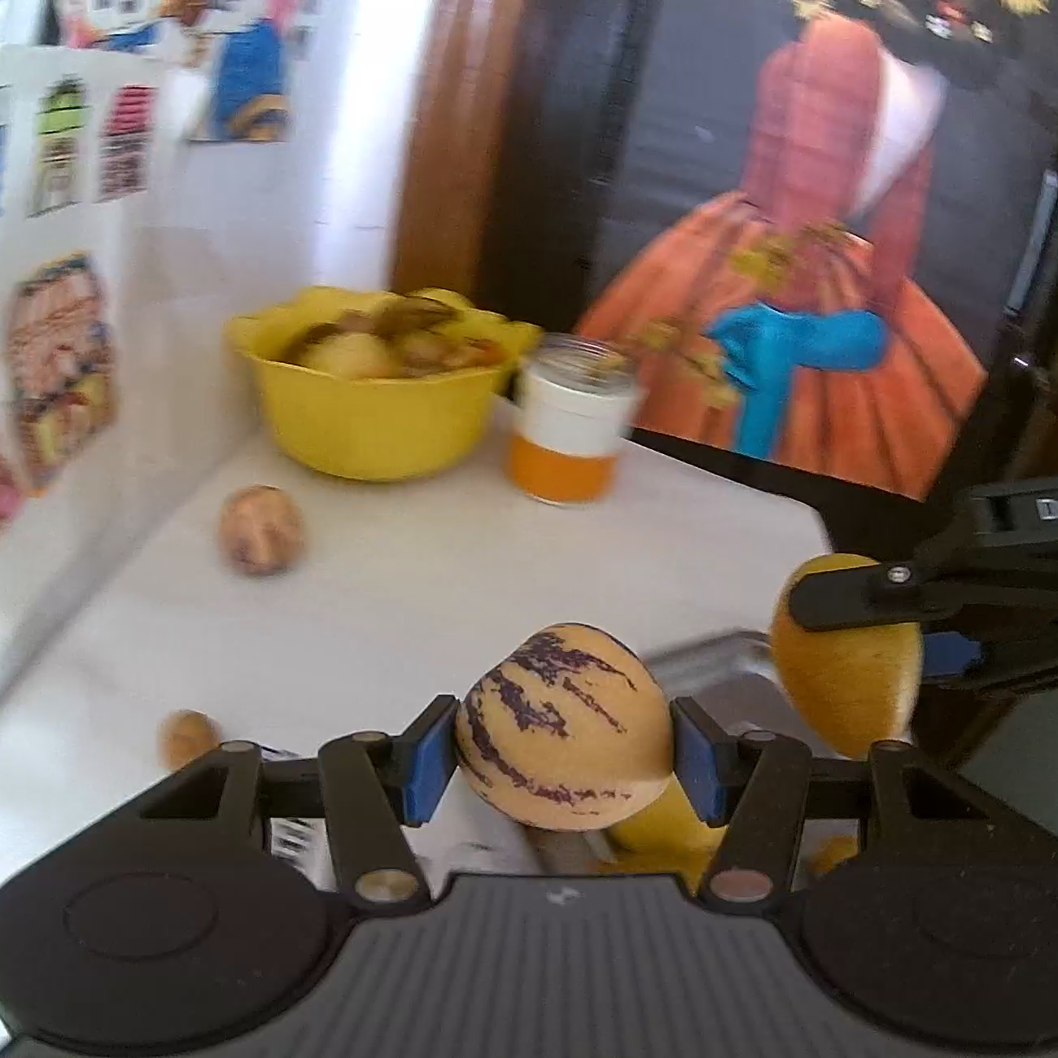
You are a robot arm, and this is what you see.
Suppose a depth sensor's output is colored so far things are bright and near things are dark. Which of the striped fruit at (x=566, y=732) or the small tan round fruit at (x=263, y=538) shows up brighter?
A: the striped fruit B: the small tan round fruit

B: the small tan round fruit

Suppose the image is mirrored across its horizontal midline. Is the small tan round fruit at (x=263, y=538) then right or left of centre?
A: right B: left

B: left

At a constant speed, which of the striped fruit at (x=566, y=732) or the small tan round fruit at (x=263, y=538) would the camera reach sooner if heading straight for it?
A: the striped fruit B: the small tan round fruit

A: the striped fruit

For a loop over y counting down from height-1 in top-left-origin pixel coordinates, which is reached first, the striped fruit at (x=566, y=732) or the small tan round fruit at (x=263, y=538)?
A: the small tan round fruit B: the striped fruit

B: the striped fruit

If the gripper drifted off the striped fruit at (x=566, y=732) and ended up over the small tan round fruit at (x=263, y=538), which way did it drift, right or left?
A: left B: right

A: left

